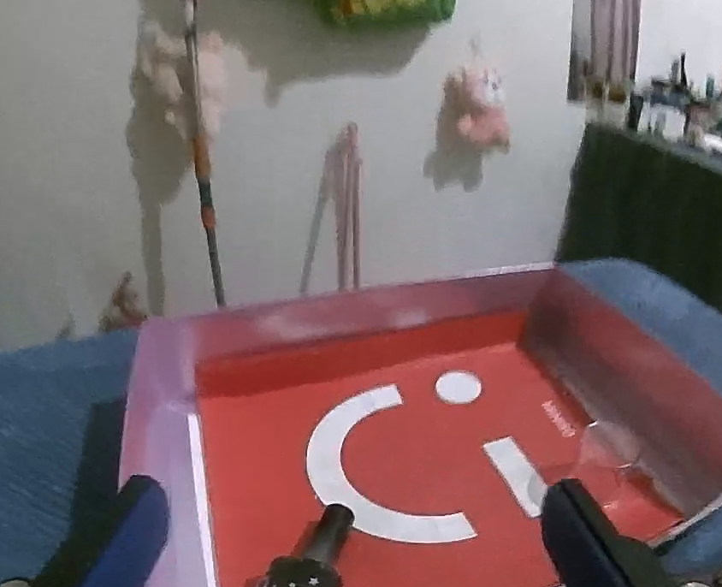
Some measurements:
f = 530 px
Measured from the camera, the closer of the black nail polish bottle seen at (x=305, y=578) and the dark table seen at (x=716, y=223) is the black nail polish bottle.
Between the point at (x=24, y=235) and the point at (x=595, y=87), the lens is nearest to the point at (x=24, y=235).
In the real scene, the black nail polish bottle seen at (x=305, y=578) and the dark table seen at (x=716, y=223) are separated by 128 cm, point to point.
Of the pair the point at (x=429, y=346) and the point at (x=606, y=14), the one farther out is the point at (x=606, y=14).
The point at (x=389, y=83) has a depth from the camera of 129 cm.
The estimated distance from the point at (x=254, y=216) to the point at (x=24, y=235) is 61 cm.
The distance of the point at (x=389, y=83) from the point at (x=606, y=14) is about 78 cm.
